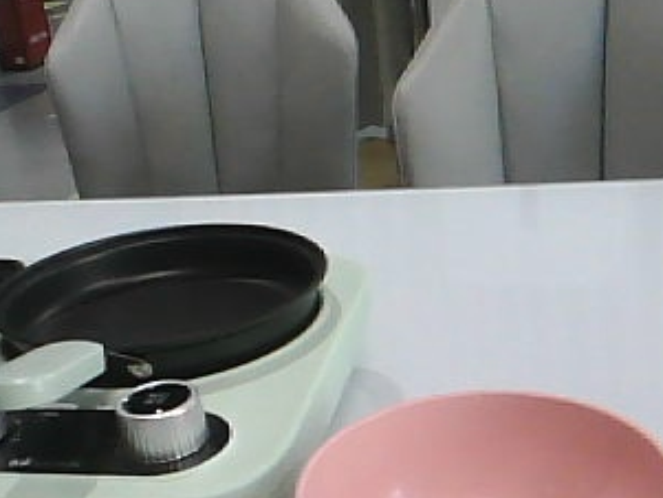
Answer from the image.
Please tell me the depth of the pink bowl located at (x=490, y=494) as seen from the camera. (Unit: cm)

42.2cm

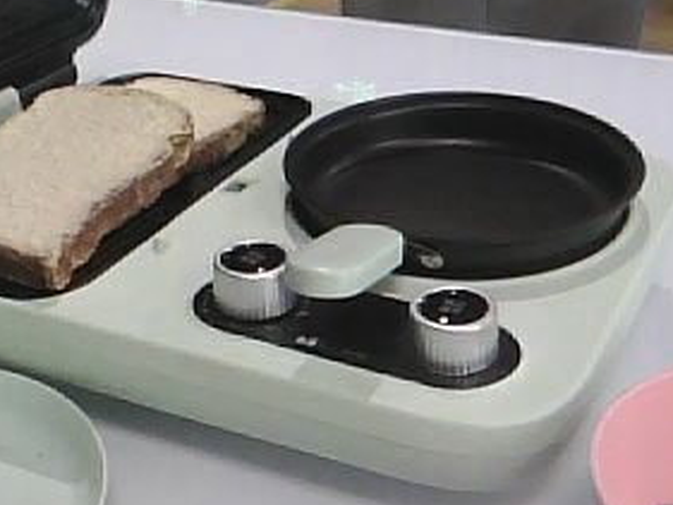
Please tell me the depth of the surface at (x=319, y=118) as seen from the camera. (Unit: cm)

58.7cm

